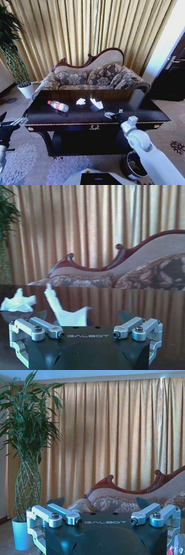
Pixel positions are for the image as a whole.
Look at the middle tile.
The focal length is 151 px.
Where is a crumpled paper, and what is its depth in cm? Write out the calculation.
Position in the image: (17, 302)
Endpoints: (4, 299), (36, 301)
Apparent span = √((36 − 4)² + (301 − 299)²) = 32 px
Physical span ≈ 7.9 cm
Distance from the camera = focal length × physical span / apparent span = 151 × 7.9 / 32 = 37.3 cm
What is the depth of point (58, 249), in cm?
244.2
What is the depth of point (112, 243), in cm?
215.6
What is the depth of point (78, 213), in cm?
220.7
